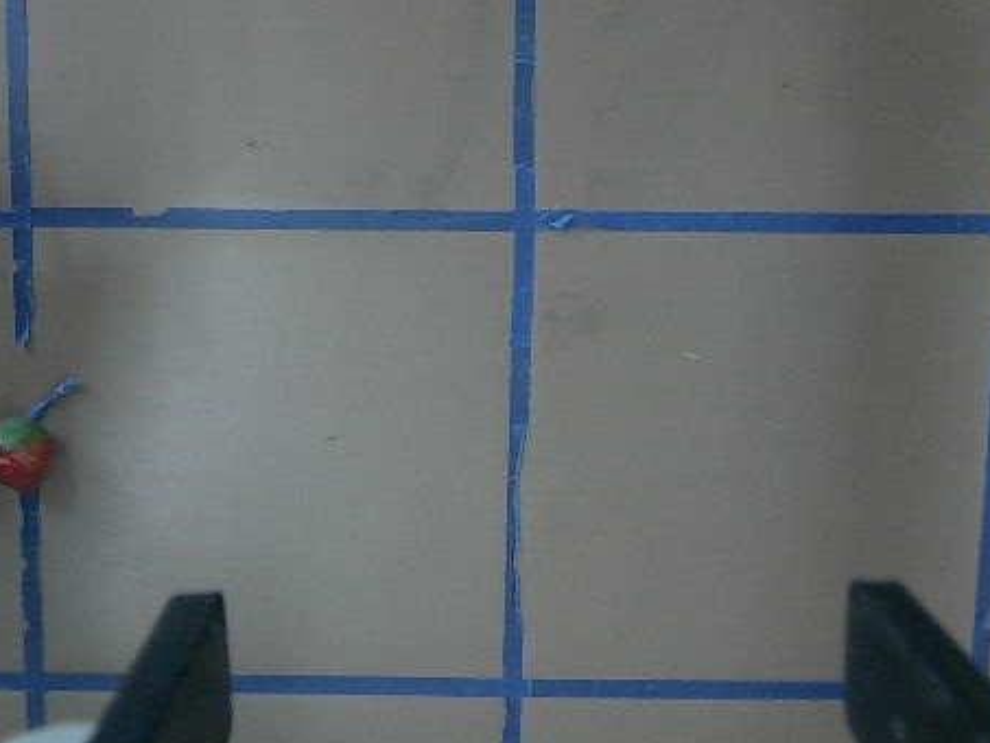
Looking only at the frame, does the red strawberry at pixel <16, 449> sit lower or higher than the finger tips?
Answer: Higher.
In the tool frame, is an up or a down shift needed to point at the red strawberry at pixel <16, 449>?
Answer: Down.
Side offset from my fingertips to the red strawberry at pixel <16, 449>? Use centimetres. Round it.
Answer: Left by 22 centimetres.
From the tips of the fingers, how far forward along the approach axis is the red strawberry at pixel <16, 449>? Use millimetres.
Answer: 309 millimetres.
